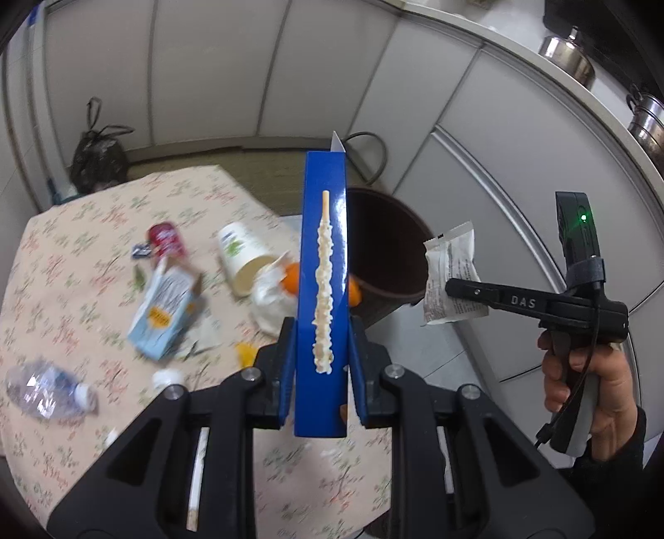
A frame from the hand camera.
Relative to the camera, where is the paper cup? Axes are x forward, y right, z up; units are meters.
0.296, -0.090, 0.007

